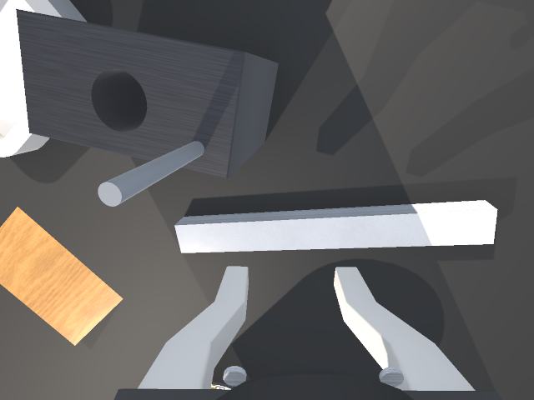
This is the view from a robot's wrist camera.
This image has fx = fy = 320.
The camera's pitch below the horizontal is 67 degrees.
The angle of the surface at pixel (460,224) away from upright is 90 degrees.
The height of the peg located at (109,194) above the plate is 1.7 inches.
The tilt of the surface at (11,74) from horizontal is 0 degrees.
